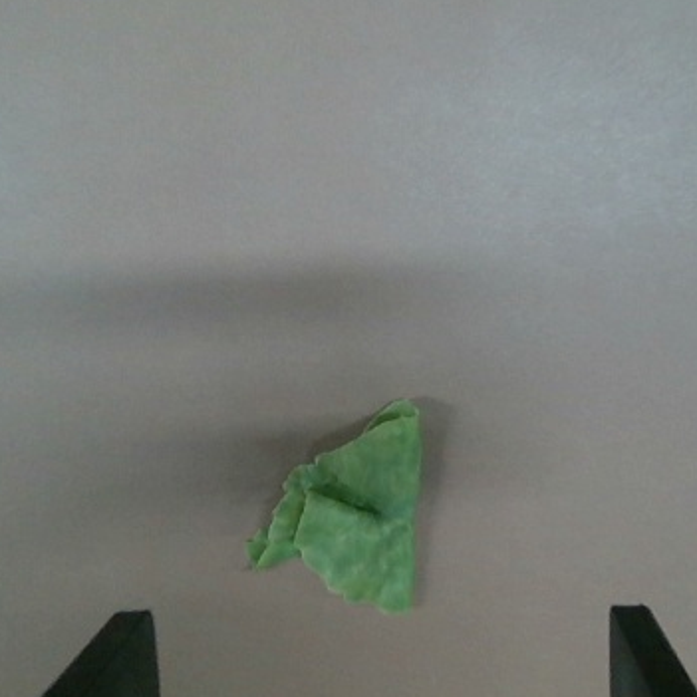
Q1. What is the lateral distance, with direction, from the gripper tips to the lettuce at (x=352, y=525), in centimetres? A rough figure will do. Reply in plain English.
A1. Lining my fingers up with the lettuce at (x=352, y=525) takes a sideways move of 3 cm left.

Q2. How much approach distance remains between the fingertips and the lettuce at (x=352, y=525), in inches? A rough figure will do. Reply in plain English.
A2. The lettuce at (x=352, y=525) lies ahead of the gripper tips, along the gripper axis, by 9 in.

